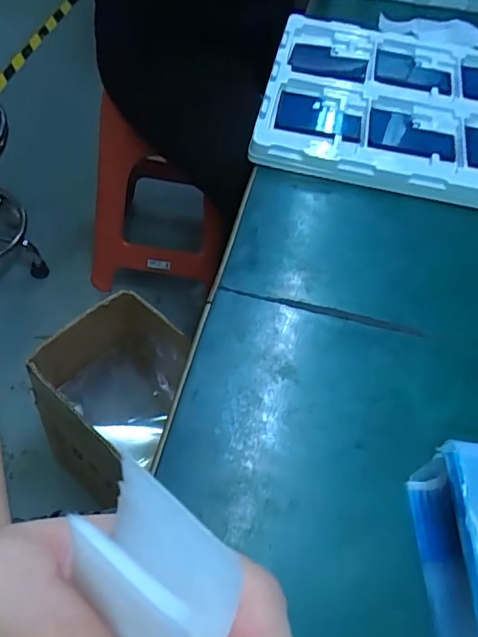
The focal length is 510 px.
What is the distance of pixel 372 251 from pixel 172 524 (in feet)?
1.38

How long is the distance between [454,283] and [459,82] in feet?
1.08

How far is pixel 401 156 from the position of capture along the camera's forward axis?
0.56 metres

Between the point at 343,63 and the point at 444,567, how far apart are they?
58.9 centimetres

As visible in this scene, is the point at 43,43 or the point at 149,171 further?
the point at 43,43

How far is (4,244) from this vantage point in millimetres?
1274

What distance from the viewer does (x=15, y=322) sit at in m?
1.30

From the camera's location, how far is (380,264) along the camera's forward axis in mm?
476

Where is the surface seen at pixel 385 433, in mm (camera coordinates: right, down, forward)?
(104, 85, 366)

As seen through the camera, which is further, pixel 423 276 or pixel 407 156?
pixel 407 156

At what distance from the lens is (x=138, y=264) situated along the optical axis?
1.27 metres

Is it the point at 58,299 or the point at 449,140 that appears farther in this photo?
the point at 58,299

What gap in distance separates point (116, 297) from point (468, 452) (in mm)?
678

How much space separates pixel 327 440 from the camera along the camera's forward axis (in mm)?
361

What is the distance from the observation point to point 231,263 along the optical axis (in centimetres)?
46.4

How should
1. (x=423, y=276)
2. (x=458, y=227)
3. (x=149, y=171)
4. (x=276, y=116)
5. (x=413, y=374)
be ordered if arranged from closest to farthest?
(x=413, y=374) → (x=423, y=276) → (x=458, y=227) → (x=276, y=116) → (x=149, y=171)

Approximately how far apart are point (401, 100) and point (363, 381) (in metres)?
0.37

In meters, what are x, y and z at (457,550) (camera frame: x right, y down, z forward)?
(0.137, 0.147, 0.312)

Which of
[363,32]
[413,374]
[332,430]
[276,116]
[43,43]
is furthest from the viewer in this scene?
[43,43]

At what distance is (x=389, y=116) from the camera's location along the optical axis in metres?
0.61

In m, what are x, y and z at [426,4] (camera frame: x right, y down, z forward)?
(0.252, -0.416, 0.826)

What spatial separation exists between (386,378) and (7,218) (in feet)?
4.10

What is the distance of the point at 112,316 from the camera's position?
88.8 centimetres
